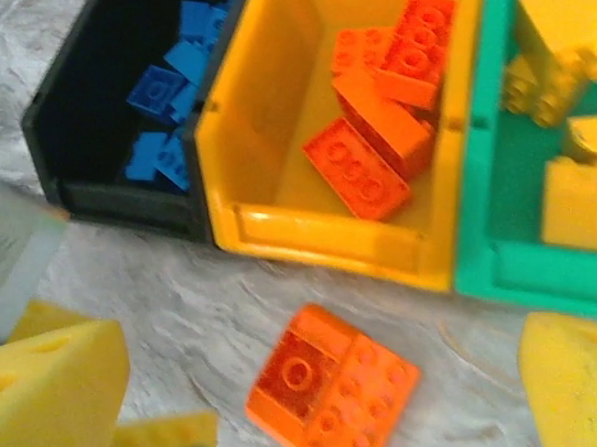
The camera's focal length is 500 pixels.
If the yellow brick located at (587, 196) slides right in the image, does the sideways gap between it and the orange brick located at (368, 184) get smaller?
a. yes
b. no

b

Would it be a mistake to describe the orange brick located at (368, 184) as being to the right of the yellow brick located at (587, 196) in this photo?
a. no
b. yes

b

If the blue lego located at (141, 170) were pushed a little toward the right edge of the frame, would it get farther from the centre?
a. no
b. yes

a

